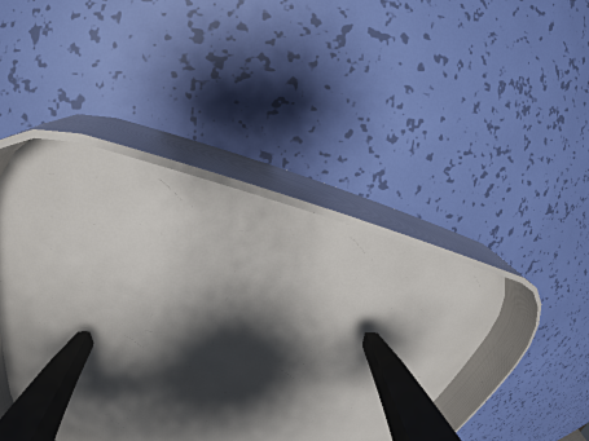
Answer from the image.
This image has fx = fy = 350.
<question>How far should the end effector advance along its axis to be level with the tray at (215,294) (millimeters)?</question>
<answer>7</answer>
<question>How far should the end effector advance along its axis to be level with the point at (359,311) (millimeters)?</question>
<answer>10</answer>
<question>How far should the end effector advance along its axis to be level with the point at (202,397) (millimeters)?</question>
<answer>6</answer>
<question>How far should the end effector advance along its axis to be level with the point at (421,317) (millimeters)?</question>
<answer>12</answer>
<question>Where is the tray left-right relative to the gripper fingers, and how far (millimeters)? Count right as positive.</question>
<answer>-3</answer>
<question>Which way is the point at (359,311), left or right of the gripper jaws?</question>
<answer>right</answer>
